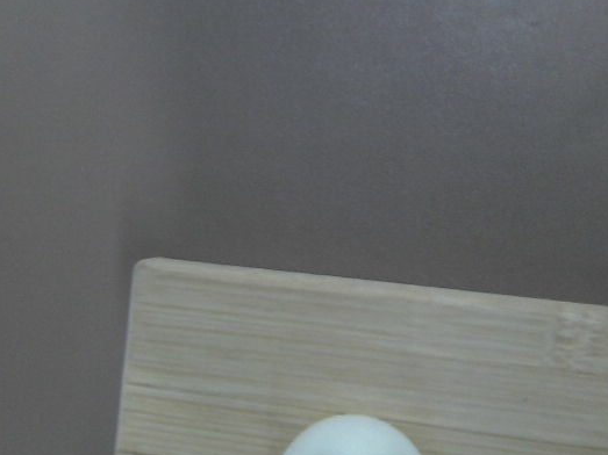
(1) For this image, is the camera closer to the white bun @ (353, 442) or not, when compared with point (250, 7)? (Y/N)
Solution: Y
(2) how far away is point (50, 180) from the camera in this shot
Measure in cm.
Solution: 20.6 cm, roughly.
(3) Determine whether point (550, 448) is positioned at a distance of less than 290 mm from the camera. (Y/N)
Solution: Y
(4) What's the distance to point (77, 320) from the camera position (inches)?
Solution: Estimated at 8.1 in.
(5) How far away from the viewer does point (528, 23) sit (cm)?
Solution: Maybe 18.5 cm.
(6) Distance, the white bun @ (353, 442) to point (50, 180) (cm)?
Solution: Roughly 14.5 cm in a straight line.
